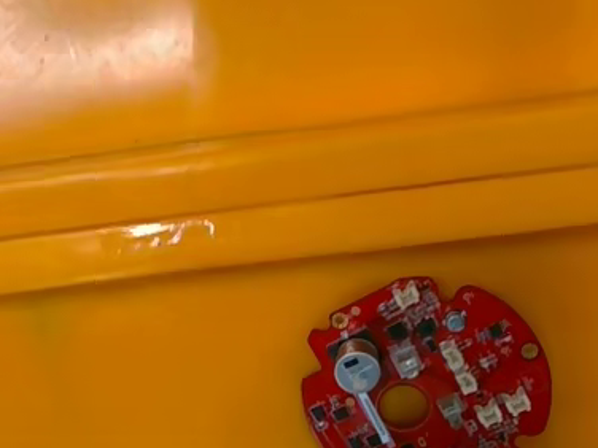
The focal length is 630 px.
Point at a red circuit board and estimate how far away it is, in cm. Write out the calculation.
Position in the image: (500, 353)
Edge pixels: (320, 441), (534, 338)
Apparent size = √((534 − 320)² + (441 − 338)²) = 237 px
True size ≈ 8.9 cm
Depth = focal length × true size / apparent size = 630 × 8.9 / 237 = 23.7 cm
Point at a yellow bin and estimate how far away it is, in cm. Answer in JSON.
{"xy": [131, 140], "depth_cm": 22.2}
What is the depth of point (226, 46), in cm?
21.5
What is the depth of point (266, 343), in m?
0.241
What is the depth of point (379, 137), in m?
0.160
